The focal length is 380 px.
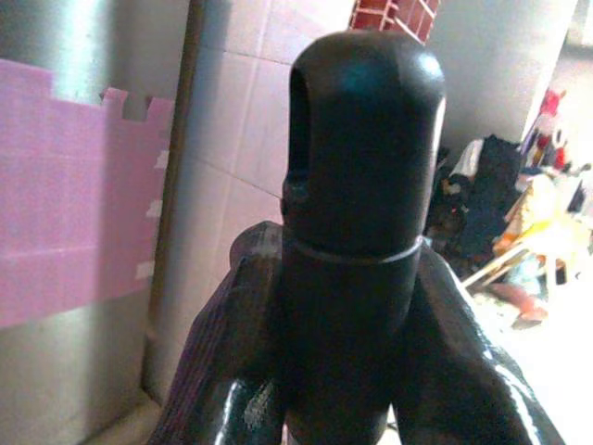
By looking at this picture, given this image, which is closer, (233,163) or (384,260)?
(384,260)

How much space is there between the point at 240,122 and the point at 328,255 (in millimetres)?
755

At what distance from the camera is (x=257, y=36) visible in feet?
2.366

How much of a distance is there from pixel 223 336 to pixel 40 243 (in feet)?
2.228

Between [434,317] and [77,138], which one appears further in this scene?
[77,138]

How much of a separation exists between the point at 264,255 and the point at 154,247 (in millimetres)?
790

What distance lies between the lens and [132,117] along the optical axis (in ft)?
2.151

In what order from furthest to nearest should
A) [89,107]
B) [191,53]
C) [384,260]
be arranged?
[191,53] → [89,107] → [384,260]

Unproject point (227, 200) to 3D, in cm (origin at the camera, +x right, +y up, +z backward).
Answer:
(-14.8, 3.8, -81.6)

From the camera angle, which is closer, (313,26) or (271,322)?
(271,322)

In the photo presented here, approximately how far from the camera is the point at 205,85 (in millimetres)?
807

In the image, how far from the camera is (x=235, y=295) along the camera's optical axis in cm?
6.4

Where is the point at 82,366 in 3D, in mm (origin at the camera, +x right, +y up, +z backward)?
(-439, -303, -771)

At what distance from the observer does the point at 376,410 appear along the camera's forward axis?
73 mm

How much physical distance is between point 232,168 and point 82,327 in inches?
16.96

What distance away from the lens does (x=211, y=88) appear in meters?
0.798

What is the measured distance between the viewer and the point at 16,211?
56.1 centimetres

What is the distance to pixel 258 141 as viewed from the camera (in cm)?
75.2

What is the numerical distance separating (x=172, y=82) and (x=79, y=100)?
0.175 m

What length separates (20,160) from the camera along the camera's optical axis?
0.542 m

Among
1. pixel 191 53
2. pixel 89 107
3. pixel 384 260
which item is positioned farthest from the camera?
pixel 191 53

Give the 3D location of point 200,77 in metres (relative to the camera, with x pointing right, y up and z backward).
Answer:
(-0.204, 0.301, -0.803)

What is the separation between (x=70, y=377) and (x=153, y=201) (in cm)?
39.3
